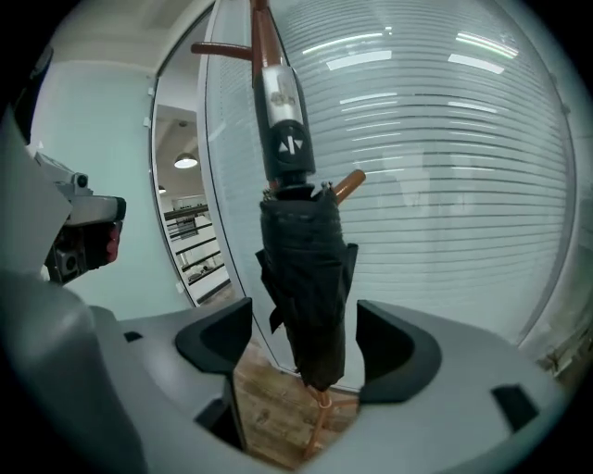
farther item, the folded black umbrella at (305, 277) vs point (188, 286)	Point (188, 286)
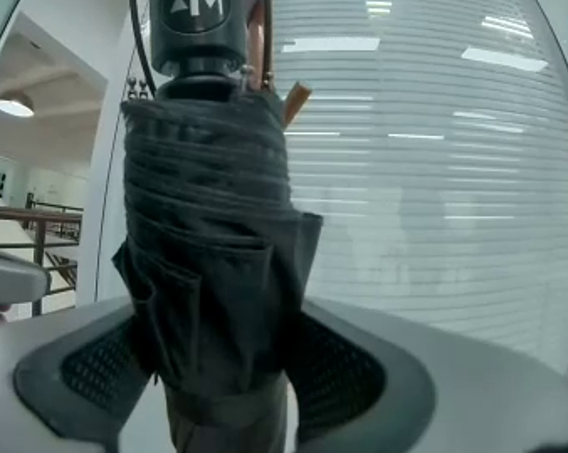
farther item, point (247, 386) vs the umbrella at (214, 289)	Point (247, 386)
